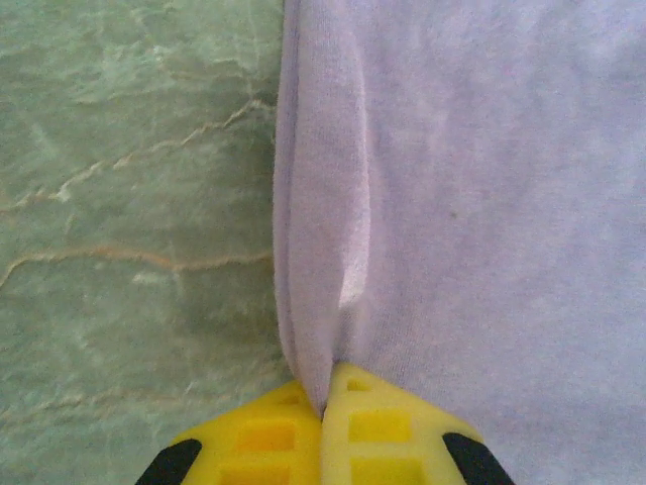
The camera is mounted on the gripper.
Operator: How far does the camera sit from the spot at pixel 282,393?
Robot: Approximately 8.0 centimeters.
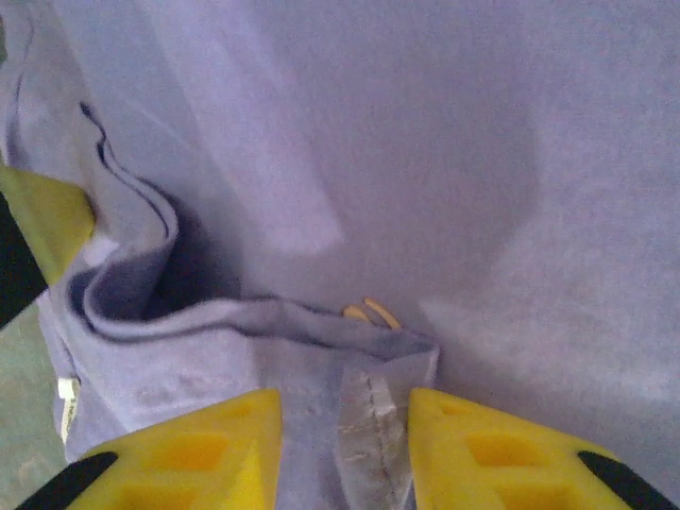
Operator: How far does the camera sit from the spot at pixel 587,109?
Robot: Approximately 6.1 centimeters.
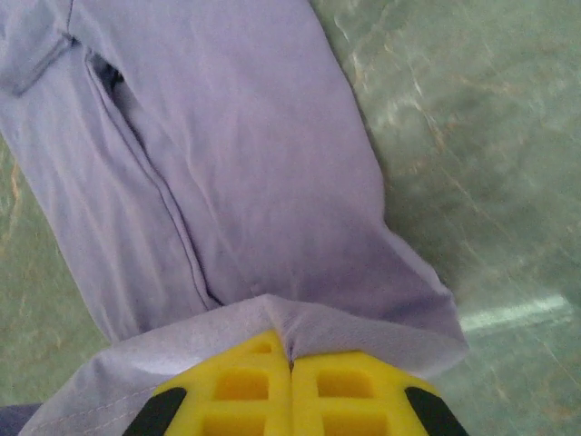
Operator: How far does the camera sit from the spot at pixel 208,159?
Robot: Approximately 21.2 centimeters.
